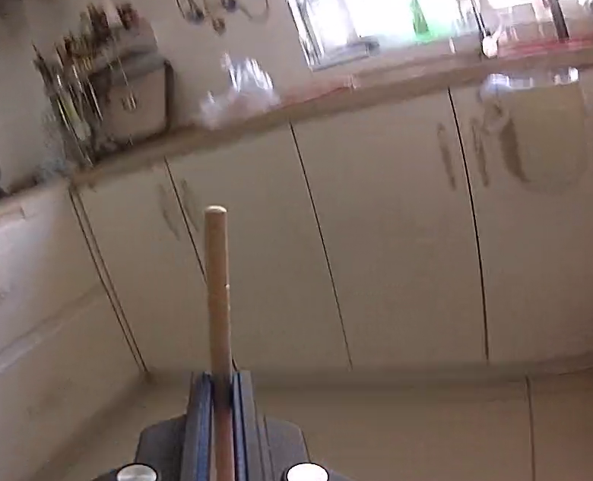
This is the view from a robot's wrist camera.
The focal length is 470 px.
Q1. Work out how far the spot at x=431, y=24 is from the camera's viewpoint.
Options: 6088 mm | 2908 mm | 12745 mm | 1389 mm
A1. 1389 mm

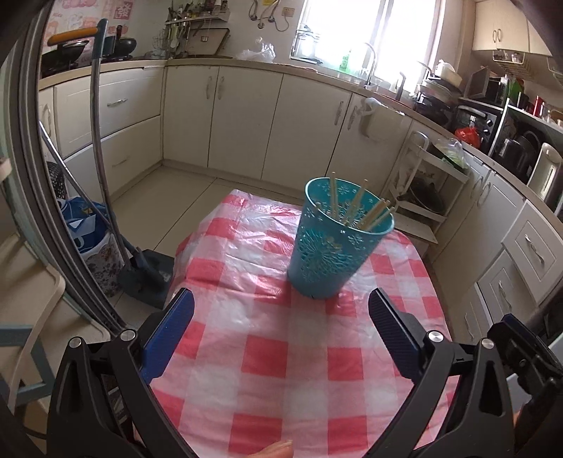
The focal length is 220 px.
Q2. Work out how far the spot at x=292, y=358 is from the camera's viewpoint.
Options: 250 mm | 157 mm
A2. 250 mm

